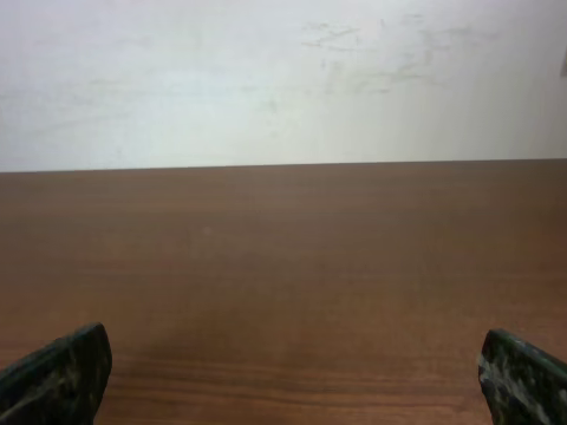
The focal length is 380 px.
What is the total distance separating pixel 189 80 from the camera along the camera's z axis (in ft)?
1.919

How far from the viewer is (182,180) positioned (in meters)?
0.613

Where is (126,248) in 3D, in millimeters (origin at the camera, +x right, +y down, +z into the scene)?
(-183, 42, 456)

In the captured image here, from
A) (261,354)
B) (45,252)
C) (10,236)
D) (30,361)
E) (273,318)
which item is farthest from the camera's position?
(10,236)

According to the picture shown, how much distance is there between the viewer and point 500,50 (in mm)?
515

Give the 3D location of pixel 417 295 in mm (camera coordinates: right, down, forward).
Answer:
(123, 76, 347)

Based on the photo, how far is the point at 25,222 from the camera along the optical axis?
0.531 metres

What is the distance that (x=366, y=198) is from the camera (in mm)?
514

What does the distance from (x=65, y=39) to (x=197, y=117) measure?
218 mm

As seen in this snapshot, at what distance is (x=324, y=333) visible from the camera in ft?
1.046

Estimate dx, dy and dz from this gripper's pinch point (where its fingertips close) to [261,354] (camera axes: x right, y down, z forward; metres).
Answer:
(-0.021, 0.078, 0.210)

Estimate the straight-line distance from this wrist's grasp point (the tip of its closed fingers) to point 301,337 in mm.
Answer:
233

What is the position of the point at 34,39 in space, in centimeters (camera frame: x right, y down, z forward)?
(-37.0, -25.8, 57.9)

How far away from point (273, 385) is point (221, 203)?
30.0 cm

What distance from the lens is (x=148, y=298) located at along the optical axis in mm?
377

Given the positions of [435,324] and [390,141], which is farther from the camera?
[390,141]

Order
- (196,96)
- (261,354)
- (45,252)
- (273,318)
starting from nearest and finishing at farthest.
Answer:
(261,354)
(273,318)
(45,252)
(196,96)

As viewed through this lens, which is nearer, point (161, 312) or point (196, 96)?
point (161, 312)

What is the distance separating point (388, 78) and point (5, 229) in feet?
1.856

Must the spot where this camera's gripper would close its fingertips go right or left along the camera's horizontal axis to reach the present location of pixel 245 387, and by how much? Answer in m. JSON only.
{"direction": "left", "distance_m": 0.031}

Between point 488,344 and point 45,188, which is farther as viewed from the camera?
point 45,188

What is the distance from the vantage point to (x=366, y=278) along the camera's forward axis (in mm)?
376

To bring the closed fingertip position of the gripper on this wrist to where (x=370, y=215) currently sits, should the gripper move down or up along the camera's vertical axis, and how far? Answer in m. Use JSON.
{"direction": "up", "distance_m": 0.031}

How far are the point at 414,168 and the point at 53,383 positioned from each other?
1.902 feet

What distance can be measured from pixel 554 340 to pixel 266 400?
0.229 meters

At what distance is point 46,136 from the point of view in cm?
65.7

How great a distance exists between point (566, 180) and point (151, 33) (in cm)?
62.5
